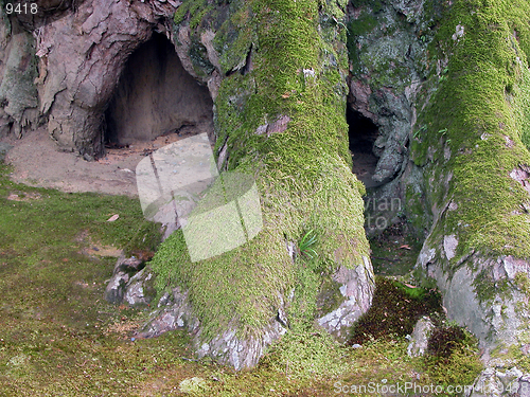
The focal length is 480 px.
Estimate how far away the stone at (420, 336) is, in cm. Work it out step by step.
Edge pixels: (427, 316), (414, 356)
True size ≈ 38.2 cm
Size in pixels = √((427 - 414)² + (356 - 316)²) = 42 px
Depth = focal length · true size / size in pixels = 480 · 38.2 / 42 = 436.6 cm
